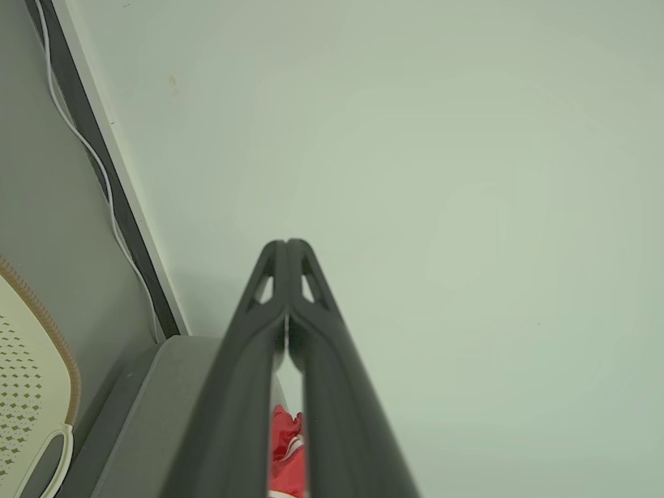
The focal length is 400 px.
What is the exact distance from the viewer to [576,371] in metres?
0.58

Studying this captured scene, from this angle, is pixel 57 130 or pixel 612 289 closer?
pixel 57 130

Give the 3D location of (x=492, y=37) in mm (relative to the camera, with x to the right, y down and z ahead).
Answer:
(137, -182, 349)

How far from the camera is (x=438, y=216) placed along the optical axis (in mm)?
460

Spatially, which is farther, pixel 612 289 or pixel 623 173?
pixel 612 289

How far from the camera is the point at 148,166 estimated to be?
1.545 feet

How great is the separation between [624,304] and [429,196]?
27.8cm

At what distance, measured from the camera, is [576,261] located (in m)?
0.48

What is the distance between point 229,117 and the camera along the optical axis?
425mm

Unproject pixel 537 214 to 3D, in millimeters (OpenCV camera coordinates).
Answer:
(217, -38, 454)

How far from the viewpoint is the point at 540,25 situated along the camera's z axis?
0.35m

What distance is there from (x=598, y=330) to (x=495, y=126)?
1.046 ft

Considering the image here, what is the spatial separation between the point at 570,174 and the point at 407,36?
219 millimetres

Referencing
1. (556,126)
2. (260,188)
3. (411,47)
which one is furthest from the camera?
(260,188)

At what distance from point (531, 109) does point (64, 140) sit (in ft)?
1.59

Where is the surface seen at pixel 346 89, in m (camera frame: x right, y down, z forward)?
(0.014, -0.160, 0.396)

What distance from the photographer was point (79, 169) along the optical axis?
0.42m

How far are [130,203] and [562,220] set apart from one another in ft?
1.68

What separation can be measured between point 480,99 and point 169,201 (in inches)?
14.97

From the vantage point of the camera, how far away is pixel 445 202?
1.463 ft

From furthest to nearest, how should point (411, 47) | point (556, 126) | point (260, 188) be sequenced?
point (260, 188)
point (556, 126)
point (411, 47)

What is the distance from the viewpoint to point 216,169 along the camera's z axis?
466 millimetres

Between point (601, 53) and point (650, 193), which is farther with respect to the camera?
point (650, 193)
